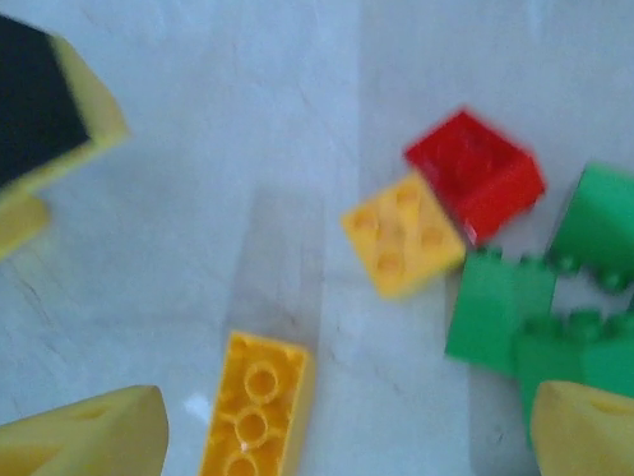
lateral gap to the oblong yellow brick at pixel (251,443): 3.3 cm to the left
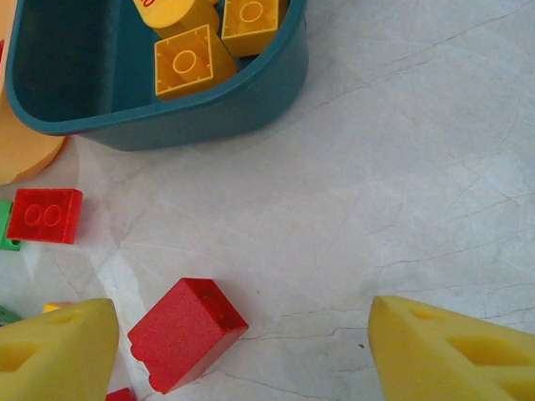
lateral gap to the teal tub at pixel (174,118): 2.9 cm to the left
